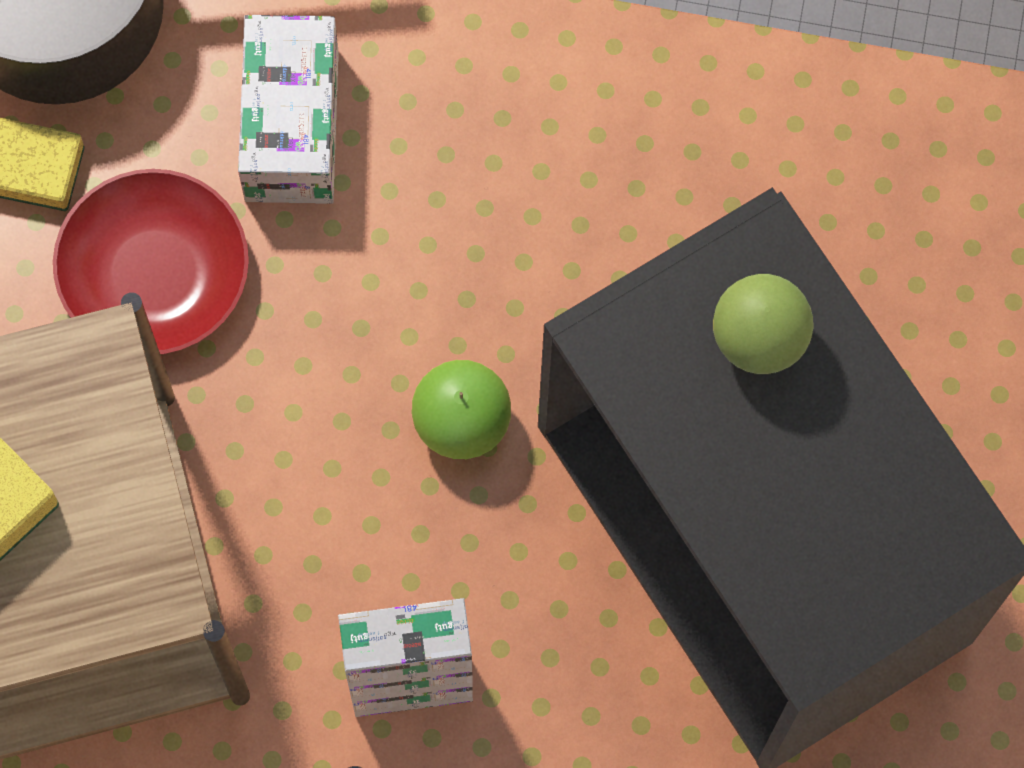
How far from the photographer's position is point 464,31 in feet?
8.265

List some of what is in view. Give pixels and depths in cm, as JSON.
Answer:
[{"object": "box", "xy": [407, 657], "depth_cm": 219.7}, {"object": "bowl", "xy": [154, 253], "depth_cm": 246.3}]

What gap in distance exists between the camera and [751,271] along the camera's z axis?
2.185 metres

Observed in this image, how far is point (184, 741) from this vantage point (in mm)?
2365

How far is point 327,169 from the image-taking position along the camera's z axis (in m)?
2.412

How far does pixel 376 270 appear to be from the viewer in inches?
97.05

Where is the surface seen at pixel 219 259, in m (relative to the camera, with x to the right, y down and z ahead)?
(-0.224, -0.095, 2.457)

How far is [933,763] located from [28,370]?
28.53 inches

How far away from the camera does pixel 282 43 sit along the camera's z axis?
2439 mm

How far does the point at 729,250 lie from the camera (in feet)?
7.180

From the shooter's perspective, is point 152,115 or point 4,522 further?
point 152,115

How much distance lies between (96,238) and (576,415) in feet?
1.292

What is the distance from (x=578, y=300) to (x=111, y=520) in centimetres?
46.6

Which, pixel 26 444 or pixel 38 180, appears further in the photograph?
pixel 38 180

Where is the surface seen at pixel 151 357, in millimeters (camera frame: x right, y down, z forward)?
(-259, -19, 2307)

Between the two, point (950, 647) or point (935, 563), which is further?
point (950, 647)

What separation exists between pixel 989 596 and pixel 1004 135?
1.599 ft

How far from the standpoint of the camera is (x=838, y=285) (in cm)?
218.2
